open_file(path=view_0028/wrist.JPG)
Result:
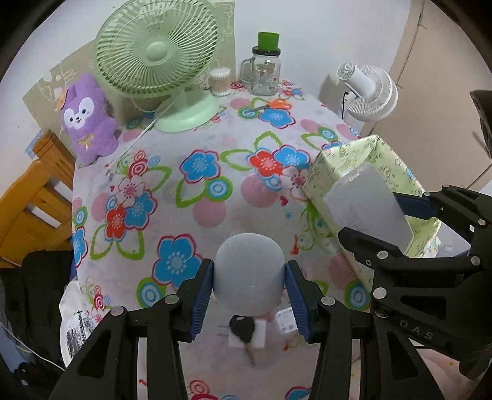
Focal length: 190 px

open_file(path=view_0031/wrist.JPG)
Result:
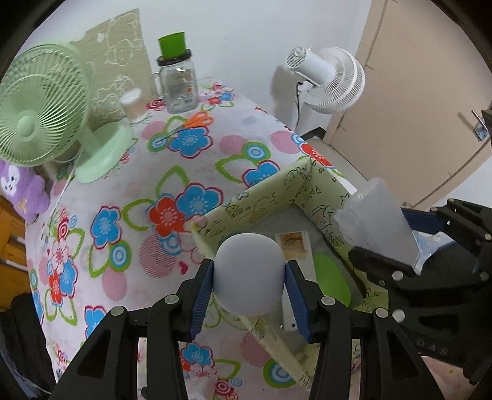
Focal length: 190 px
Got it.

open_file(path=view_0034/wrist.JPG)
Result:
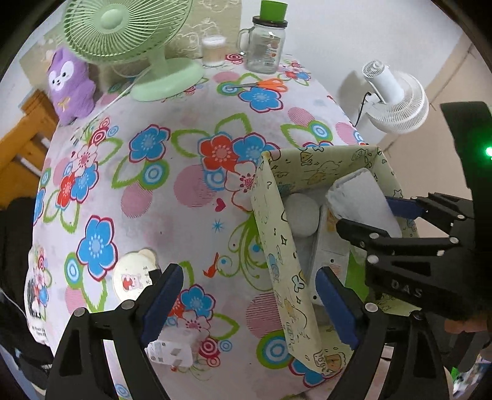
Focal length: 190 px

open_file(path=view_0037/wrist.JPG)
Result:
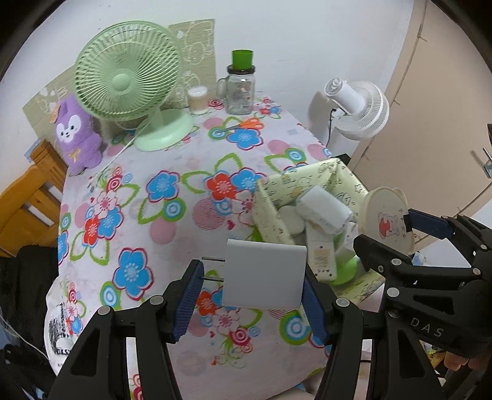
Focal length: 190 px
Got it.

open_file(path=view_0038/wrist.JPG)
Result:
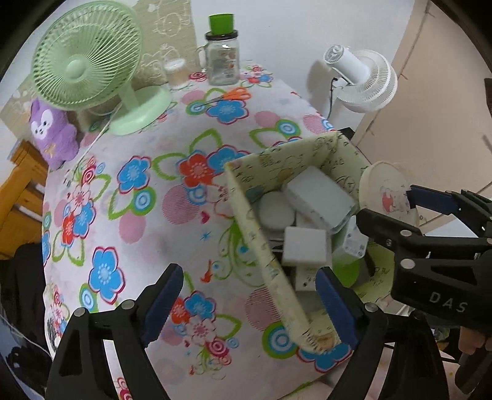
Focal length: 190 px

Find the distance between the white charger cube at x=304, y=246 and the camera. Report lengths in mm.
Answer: 185
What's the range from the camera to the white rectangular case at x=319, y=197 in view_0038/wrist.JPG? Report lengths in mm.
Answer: 203
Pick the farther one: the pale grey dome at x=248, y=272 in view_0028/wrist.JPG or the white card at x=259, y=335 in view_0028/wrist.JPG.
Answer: white card
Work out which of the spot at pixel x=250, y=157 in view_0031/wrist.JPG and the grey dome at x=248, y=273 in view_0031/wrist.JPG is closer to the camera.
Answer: grey dome at x=248, y=273 in view_0031/wrist.JPG
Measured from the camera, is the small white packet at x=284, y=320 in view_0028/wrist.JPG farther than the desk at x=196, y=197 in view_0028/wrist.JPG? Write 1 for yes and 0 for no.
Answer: 0
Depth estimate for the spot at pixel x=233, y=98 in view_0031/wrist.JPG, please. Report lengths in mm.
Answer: 389
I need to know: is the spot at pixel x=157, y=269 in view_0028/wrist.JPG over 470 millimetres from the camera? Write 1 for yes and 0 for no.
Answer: 0
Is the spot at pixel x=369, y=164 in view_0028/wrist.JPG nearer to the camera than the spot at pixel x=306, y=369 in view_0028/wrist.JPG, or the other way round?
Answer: spot at pixel x=369, y=164 in view_0028/wrist.JPG
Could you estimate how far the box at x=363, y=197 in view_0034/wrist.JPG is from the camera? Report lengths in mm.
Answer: 149
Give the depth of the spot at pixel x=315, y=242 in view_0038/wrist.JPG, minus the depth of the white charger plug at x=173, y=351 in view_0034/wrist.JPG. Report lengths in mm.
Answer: 53
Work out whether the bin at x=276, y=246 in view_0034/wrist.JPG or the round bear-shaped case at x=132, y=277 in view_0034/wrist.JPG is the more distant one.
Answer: round bear-shaped case
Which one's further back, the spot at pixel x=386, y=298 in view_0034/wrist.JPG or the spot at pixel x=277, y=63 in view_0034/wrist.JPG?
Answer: spot at pixel x=277, y=63 in view_0034/wrist.JPG
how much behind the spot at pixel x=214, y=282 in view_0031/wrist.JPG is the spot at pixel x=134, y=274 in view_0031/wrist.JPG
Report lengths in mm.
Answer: 120
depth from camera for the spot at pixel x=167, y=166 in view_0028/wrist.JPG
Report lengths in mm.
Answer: 336
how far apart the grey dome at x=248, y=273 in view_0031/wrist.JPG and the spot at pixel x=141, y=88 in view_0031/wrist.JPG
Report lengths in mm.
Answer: 512
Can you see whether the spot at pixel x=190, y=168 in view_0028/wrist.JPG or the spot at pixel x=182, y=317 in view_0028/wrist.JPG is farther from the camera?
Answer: spot at pixel x=190, y=168 in view_0028/wrist.JPG
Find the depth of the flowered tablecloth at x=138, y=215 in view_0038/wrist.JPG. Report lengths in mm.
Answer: 261
